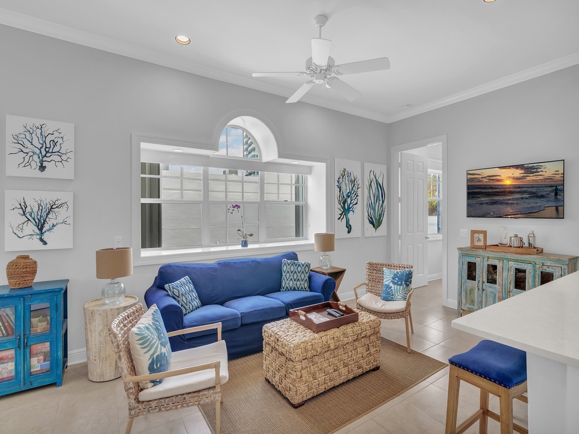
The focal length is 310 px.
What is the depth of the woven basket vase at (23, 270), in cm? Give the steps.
Edges: (21, 254), (21, 288)
True span ≈ 28.1 cm
Span in pixels = 288 - 254 = 34 px
Distance = focal length * true span / span in pixels = 310 * 28.1 / 34 = 256.2 cm
